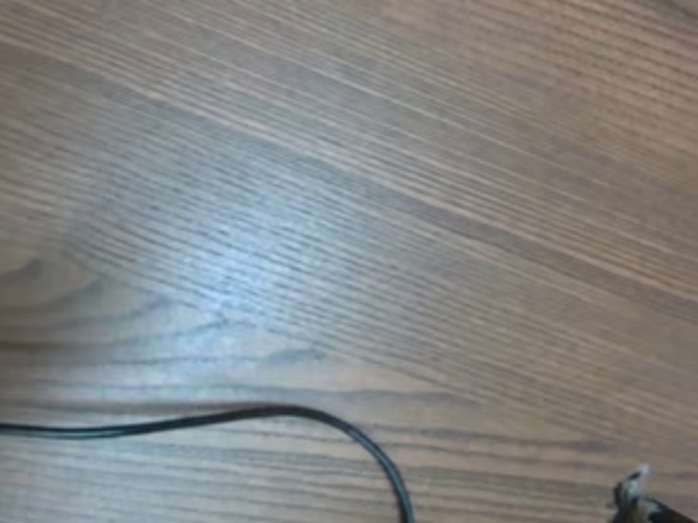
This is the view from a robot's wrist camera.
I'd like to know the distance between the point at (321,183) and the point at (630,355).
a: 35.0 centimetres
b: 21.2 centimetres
b
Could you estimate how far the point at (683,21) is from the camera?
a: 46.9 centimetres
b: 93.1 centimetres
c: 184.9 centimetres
a
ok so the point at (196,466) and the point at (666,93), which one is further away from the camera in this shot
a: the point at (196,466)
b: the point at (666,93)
b
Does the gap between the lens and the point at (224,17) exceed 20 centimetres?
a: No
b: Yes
b
